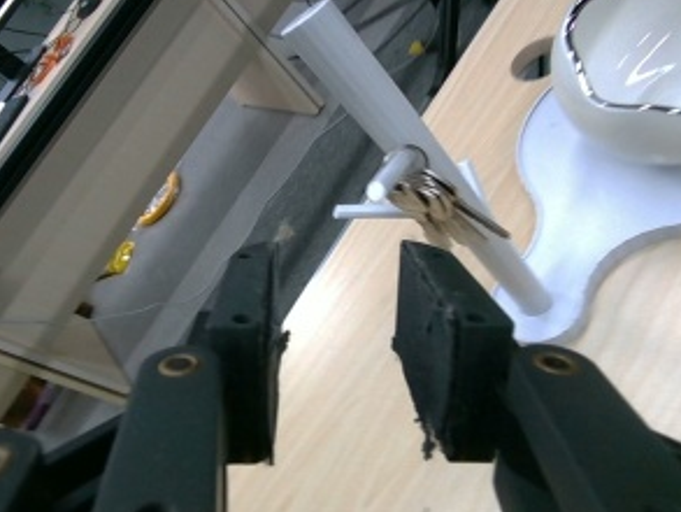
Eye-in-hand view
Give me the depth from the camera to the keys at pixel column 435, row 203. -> 21 centimetres
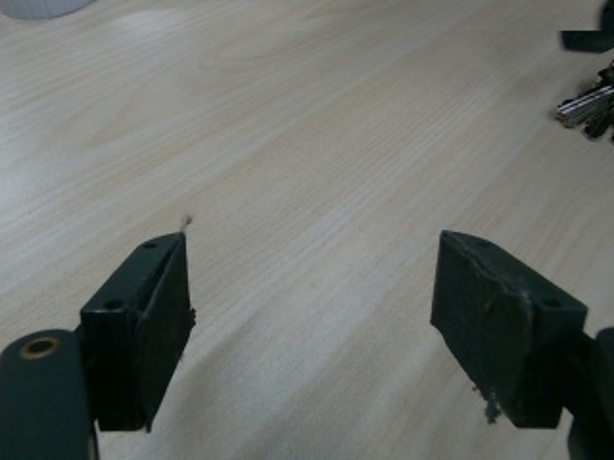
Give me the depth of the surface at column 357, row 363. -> 12 centimetres
